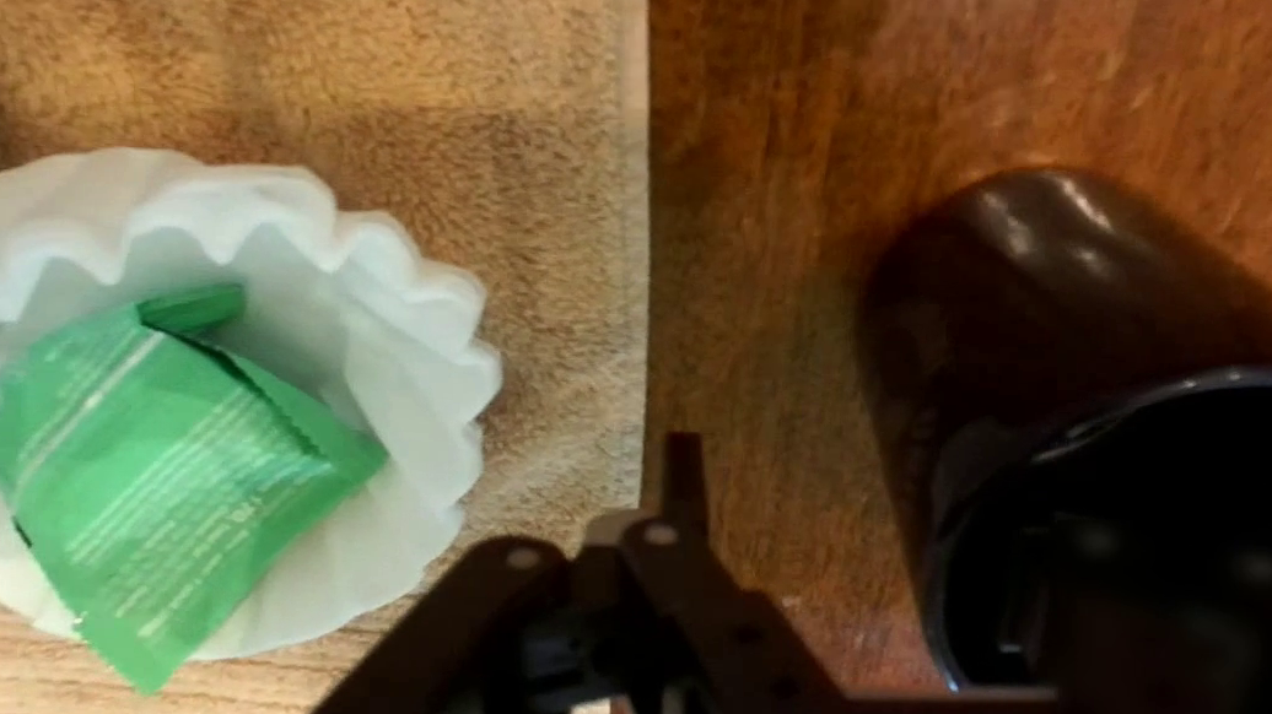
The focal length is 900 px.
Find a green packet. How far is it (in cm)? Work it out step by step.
Position in the image: (172, 461)
Opposite edges: (49, 335), (262, 576)
Size in the image = √((262 - 49)² + (576 - 335)²) = 322 px
Real size ≈ 7.4 cm
Distance = focal length × real size / size in the image = 900 × 7.4 / 322 = 20.7 cm
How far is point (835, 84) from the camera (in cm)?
19.8
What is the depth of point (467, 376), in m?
0.20
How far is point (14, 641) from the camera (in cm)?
29.6
